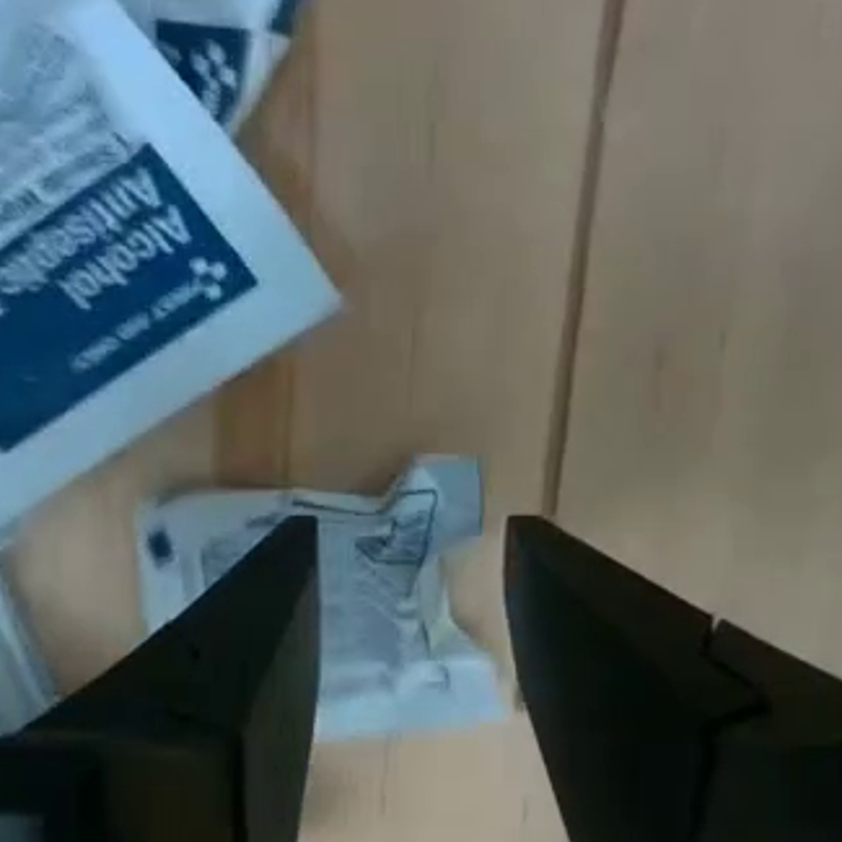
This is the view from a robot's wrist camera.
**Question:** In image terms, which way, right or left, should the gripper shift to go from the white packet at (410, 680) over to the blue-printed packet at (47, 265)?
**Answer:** left

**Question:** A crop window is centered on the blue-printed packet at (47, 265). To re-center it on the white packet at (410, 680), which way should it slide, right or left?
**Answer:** right

